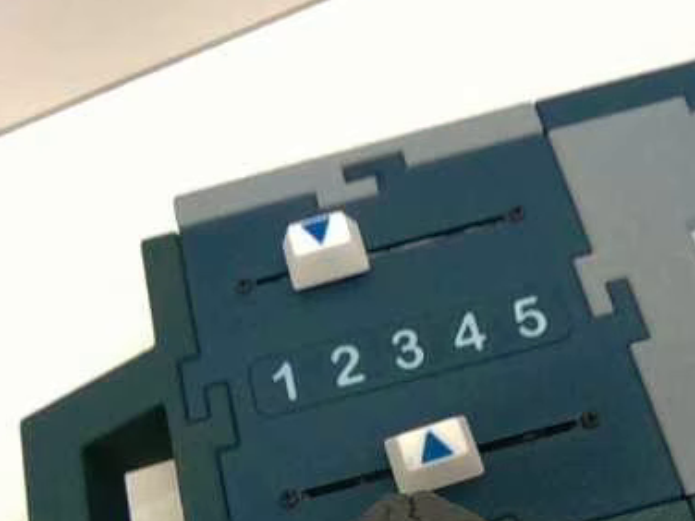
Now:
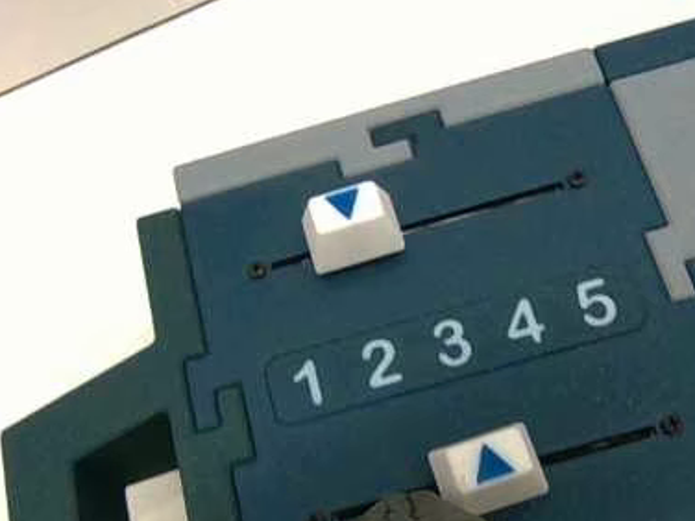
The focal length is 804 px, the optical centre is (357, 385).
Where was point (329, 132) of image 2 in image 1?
[308, 169]
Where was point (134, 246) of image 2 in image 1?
[137, 264]
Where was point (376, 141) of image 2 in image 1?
[348, 177]
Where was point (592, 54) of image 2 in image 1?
[533, 107]
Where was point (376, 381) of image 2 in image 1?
[342, 381]
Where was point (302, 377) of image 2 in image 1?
[280, 377]
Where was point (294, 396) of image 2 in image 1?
[273, 392]
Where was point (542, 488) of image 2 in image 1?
[478, 470]
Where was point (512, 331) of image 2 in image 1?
[459, 340]
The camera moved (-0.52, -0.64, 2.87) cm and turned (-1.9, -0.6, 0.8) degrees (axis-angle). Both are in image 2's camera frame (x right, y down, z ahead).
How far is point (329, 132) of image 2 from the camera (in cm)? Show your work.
In image 1: (308, 169)
Lens distortion: small
With the camera's turn undone = (308, 169) rotated by (1.9, 0.6, -0.8) degrees = (313, 141)
Shift in x = 313 − 329 = -16 px
Pixels from centre = 313 − 357 = -44 px
Depth = (focal length × move right − pixels from centre × move ahead) / shift = (804 × (-0.52) − (-44) × 2.87) / (-16) = (-418.08 − (-126.28)) / (-16) = -291.8 / (-16) = 18.2 cm
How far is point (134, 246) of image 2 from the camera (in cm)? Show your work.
In image 1: (137, 264)
Lens distortion: small
With the camera's turn undone = (137, 264) rotated by (1.9, 0.6, -0.8) degrees = (143, 240)
Shift in x = 143 − 134 = 9 px, too small to triangulate
Estimated depth ≈ 27.7 cm
